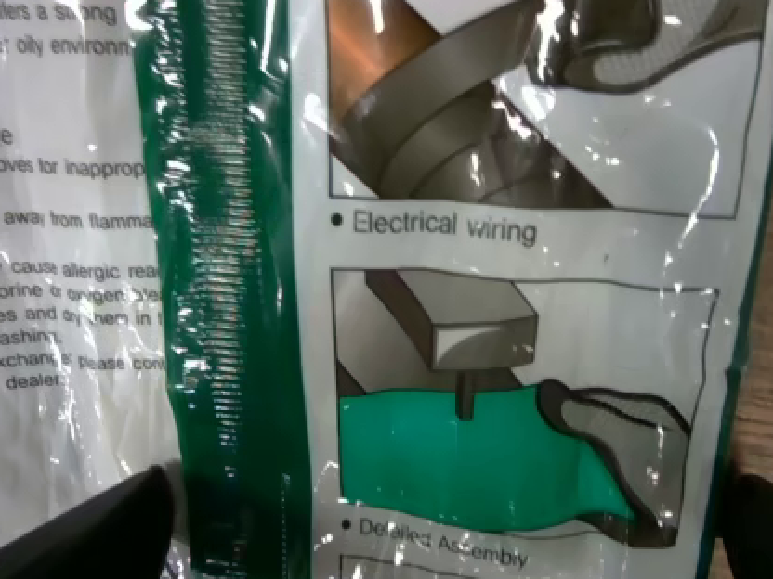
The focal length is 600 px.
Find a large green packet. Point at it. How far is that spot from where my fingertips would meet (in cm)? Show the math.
Where the fingertips would meet: at (448, 503), depth ≈ 9.5 cm
Large green packet: at (461, 141), depth ≈ 7.6 cm
Forward = object depth − fingertip depth = 7.6 − 9.5 = -1.9 cm
Right of the fingertips ≈ 0.2 cm
Down from the fingertips ≈ -5.3 cm
Total distance = √(forward² + right² + down²) = √((-1.9)² + 0.2² + (-5.3)²) = 5.6 cm
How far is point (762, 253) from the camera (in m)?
0.087
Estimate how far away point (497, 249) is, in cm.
7.9
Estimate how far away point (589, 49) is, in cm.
7.3
